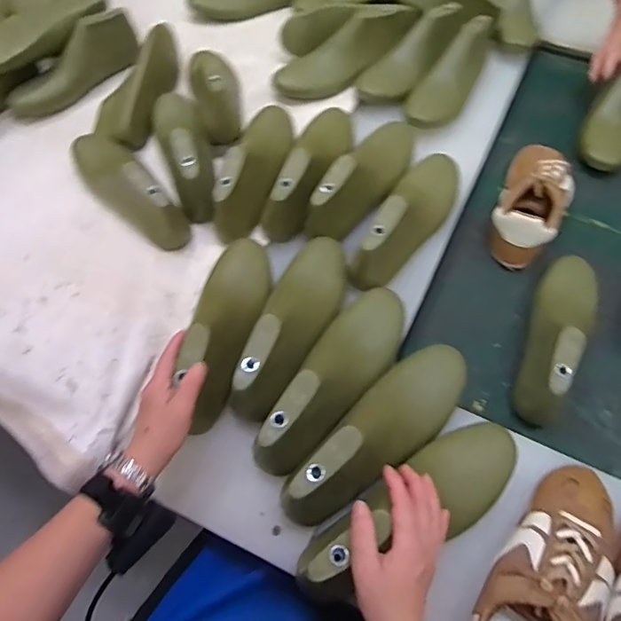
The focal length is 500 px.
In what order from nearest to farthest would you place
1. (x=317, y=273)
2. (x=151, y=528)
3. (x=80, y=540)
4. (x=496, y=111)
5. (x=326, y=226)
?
(x=80, y=540) → (x=151, y=528) → (x=317, y=273) → (x=326, y=226) → (x=496, y=111)

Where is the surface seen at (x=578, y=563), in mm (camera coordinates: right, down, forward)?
(250, 236, 467)

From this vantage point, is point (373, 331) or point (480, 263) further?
point (480, 263)

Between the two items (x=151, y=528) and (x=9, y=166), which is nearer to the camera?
(x=151, y=528)

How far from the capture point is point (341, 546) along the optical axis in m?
0.443

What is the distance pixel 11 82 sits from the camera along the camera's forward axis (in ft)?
2.772

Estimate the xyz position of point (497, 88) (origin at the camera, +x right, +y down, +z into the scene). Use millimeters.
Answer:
(336, -400, 903)

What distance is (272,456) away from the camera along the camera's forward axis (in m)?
0.535

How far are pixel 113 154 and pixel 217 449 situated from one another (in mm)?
495

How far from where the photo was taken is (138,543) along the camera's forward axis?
47.7 cm

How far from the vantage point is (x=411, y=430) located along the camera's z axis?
538 millimetres

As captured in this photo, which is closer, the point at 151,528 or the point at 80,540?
the point at 80,540

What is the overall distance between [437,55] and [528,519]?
0.748 metres

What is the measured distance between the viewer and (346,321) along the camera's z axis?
602 millimetres

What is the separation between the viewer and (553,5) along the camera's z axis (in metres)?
1.014

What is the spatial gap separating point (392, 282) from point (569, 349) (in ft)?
0.752

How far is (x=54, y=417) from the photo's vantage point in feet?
1.961

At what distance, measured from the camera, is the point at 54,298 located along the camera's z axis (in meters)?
0.673

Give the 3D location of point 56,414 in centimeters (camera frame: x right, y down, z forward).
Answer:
(-30.3, 12.4, 59.8)

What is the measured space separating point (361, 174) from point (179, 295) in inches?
12.24

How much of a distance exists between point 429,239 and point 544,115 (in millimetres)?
448

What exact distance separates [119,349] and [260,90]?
54.6 cm

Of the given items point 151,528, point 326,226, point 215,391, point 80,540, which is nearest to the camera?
point 80,540
